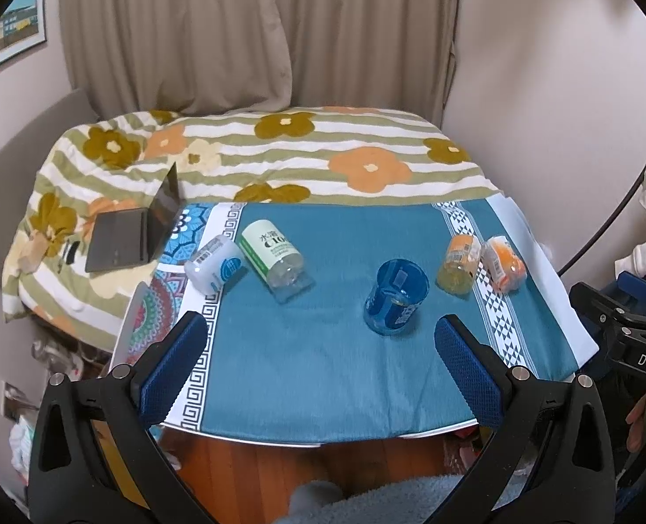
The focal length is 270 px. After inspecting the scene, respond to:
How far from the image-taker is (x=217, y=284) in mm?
354

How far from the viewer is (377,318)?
1.088ft

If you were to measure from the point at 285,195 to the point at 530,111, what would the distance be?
99.9 centimetres

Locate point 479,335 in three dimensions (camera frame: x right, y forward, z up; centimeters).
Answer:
(23.0, 34.4, -11.4)

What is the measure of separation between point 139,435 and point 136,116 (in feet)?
5.290

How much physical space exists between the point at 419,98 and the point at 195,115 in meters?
1.333

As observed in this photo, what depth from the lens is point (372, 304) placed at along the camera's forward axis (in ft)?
1.083

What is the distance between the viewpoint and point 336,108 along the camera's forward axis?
1.227m

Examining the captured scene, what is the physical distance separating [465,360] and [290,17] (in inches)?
57.71

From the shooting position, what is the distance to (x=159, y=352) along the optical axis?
0.077 meters

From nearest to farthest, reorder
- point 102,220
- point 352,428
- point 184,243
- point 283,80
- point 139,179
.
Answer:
1. point 352,428
2. point 184,243
3. point 102,220
4. point 139,179
5. point 283,80

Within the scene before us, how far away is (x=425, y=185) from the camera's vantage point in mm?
842

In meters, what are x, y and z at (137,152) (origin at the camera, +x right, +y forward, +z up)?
(-0.868, 0.968, 0.485)

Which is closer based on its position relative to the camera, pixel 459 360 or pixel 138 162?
pixel 459 360

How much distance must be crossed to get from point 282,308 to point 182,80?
4.801 feet

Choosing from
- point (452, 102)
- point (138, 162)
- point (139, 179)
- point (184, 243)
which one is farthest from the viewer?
point (452, 102)

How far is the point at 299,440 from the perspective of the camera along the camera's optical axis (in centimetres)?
26.1

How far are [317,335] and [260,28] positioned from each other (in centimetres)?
127.9

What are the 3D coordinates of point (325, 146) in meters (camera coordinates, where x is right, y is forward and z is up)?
(0.009, 0.969, 0.438)

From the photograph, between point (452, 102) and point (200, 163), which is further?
point (452, 102)

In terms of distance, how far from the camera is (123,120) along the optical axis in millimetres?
980

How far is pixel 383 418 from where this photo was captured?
0.916 feet

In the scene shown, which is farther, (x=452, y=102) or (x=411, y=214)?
(x=452, y=102)
